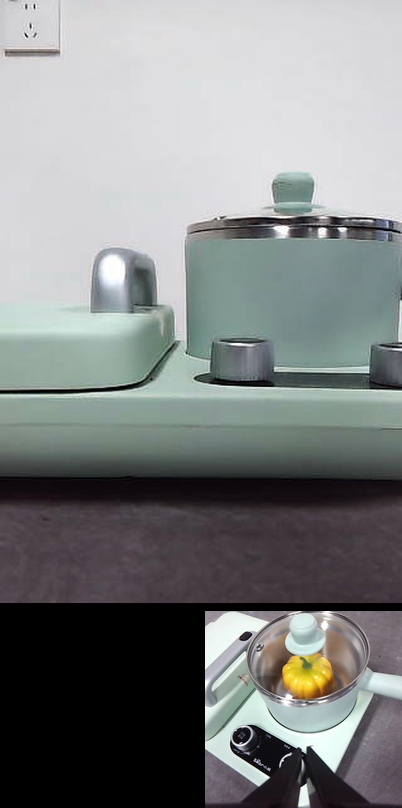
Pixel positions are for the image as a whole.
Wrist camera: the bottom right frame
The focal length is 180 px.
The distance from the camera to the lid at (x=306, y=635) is 0.200 meters.
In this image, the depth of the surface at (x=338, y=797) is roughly 0.069 meters.
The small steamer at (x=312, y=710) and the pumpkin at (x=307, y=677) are 0.069 meters apart.
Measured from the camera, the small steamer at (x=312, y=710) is 0.215 meters away.
